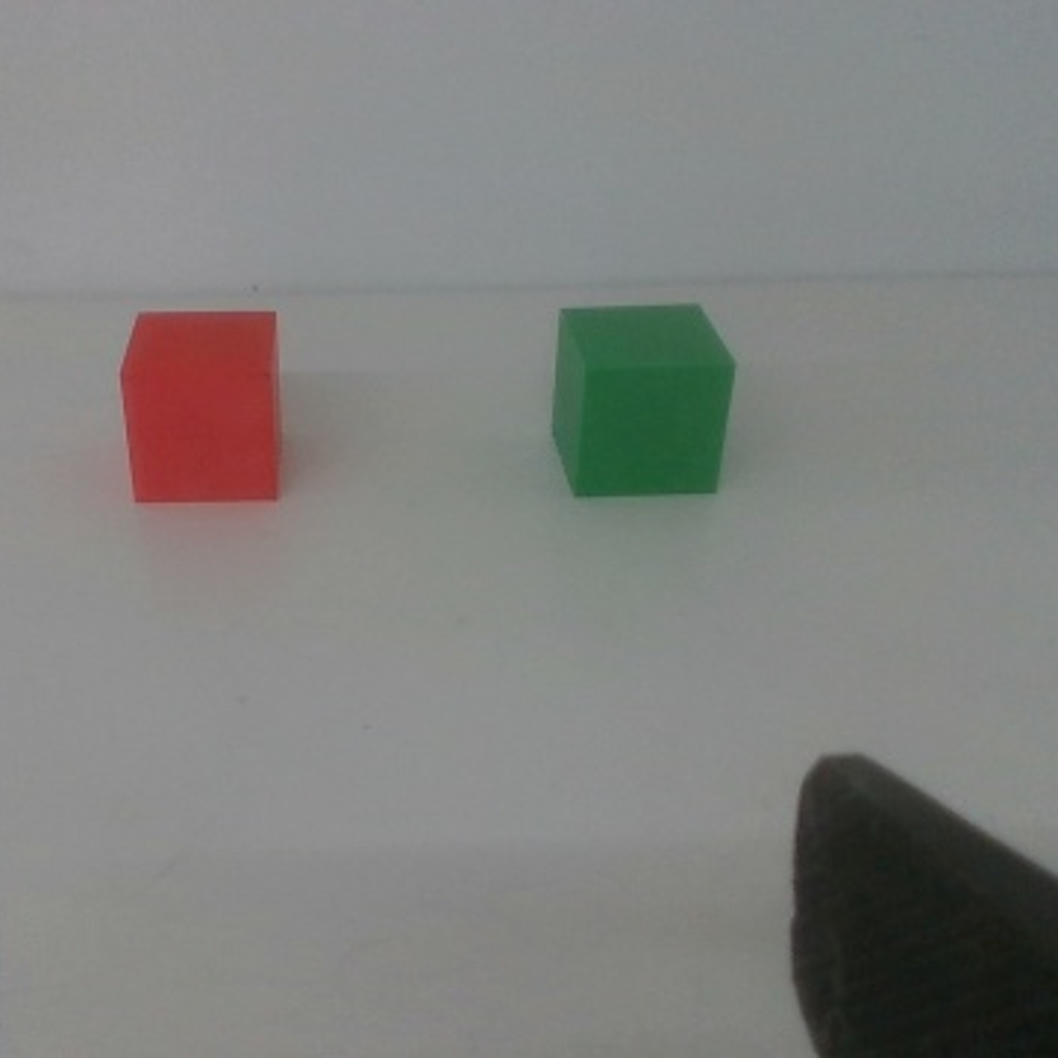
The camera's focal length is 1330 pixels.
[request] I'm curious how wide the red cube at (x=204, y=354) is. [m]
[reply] 0.050 metres.
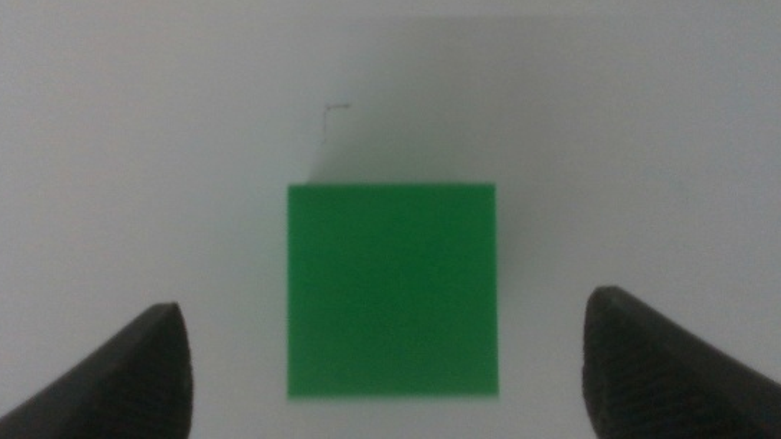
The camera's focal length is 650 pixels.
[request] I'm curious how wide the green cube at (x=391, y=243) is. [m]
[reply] 0.050 metres.
